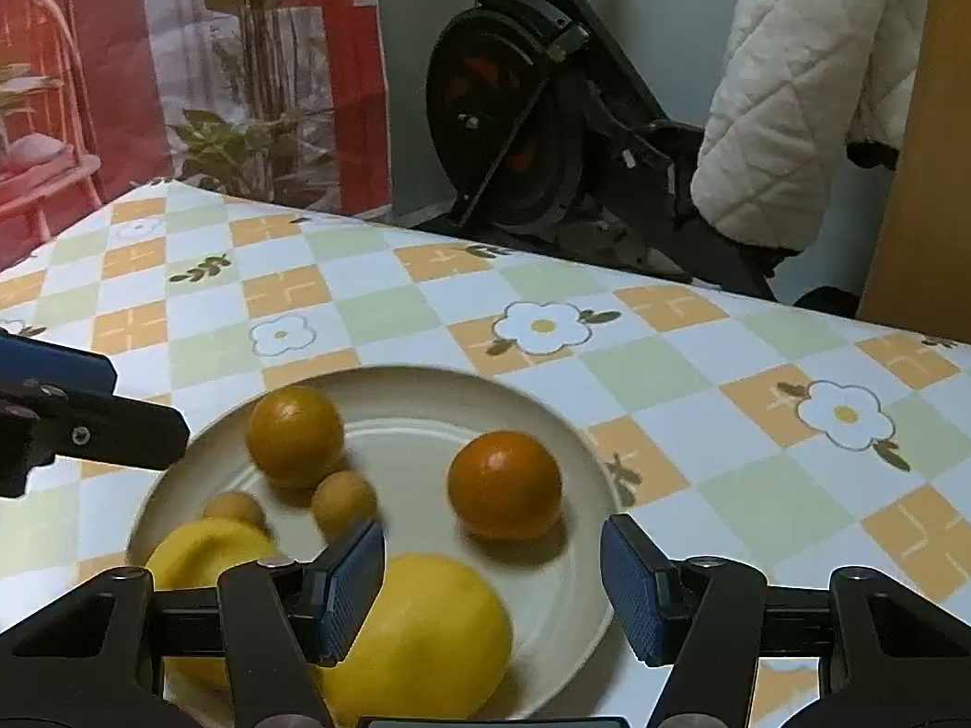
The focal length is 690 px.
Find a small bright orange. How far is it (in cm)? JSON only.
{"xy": [501, 476], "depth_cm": 25.5}
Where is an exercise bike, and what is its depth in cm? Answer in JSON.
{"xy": [541, 115], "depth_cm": 118.4}
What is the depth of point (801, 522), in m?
0.280
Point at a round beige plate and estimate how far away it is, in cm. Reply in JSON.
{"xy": [409, 418], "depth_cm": 32.5}
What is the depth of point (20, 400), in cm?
13.9
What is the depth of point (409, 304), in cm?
42.6
